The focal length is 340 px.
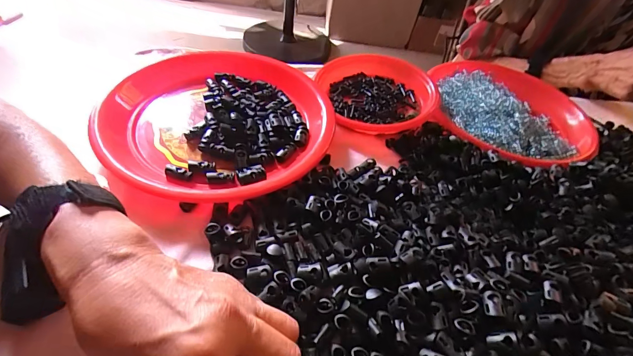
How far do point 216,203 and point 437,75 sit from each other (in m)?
0.379

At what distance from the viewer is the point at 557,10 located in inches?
23.27

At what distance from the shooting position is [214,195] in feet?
0.989

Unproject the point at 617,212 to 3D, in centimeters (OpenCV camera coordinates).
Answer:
(31.3, 3.6, 36.0)

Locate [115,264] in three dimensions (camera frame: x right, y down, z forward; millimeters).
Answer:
(-117, 50, 192)

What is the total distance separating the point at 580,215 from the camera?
0.340 meters

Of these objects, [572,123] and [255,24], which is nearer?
[572,123]

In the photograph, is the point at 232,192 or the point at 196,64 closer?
the point at 232,192

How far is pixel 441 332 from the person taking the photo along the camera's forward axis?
24.2cm

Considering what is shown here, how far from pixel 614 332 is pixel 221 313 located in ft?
0.917

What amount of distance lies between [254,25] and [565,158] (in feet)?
4.654

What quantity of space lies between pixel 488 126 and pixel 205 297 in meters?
0.384

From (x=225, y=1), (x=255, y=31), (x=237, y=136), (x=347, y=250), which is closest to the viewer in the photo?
(x=347, y=250)

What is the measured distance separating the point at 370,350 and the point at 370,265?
0.065m

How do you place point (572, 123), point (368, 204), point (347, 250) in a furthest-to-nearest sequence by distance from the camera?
point (572, 123), point (368, 204), point (347, 250)

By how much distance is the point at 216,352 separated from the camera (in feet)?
0.545

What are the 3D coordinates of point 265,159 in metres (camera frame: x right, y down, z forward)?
(-0.054, -0.020, 0.358)

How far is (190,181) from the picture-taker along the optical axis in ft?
1.089

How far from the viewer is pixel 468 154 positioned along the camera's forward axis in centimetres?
38.5

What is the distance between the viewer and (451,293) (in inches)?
10.20

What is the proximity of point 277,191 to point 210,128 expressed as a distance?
0.120m

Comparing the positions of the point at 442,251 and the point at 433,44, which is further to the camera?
the point at 433,44

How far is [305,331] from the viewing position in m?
0.246
